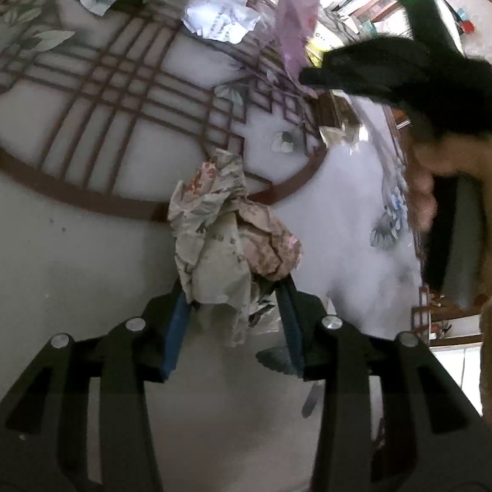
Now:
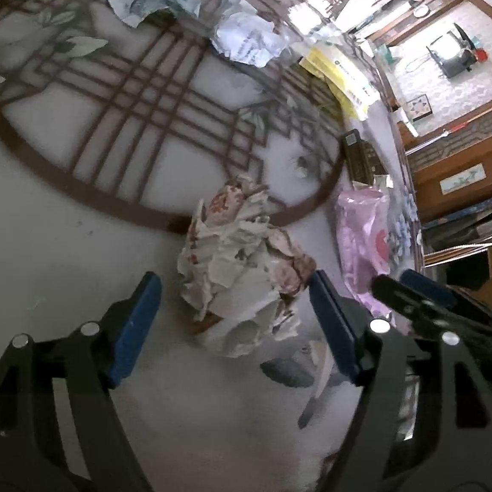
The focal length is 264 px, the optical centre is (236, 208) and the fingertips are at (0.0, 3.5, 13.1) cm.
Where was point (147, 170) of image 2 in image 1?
[120, 158]
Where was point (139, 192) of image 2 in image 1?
[111, 181]
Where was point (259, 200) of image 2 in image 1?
[230, 172]
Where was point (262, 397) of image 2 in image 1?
[261, 387]
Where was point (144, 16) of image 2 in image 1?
[111, 3]
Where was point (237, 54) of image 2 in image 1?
[209, 31]
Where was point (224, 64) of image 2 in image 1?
[197, 43]
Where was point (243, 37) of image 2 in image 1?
[214, 14]
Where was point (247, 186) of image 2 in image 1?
[220, 160]
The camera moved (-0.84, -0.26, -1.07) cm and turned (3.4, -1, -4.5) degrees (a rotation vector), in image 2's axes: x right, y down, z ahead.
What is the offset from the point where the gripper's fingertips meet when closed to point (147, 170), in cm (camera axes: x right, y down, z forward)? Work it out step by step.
Same point in image 1: (120, 158)
Lens distortion: too large to triangulate
Estimated depth ~ 14.9 cm
Right of the camera ~ -5.3 cm
Down from the camera ~ -2.2 cm
From the fingertips = (right, down, depth) - fingertips = (-5.3, -2.2, 14.9) - (0.0, 3.5, 13.1) = (-5.3, -5.7, 1.8) cm
Would closing now pinch that exact spot? no
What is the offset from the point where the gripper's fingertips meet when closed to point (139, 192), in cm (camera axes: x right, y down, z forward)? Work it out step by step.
Same point in image 1: (111, 181)
Lens distortion: too large to triangulate
Estimated depth ~ 14.2 cm
Right of the camera ~ -5.5 cm
Down from the camera ~ -0.9 cm
From the fingertips = (right, down, depth) - fingertips = (-5.5, -0.9, 14.2) - (0.0, 3.5, 13.1) = (-5.5, -4.4, 1.1) cm
Would closing now pinch that exact spot? no
